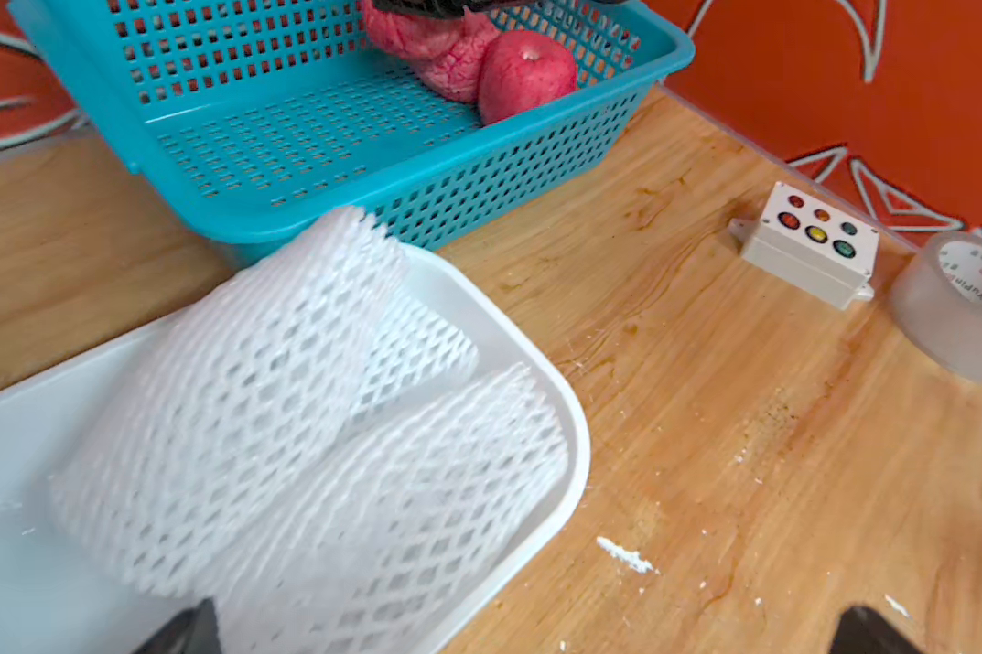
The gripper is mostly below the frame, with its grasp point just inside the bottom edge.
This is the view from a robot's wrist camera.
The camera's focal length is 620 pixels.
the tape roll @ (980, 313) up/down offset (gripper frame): down 104 millimeters
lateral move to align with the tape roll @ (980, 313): right 290 millimeters
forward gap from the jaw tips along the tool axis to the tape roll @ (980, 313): 286 millimeters
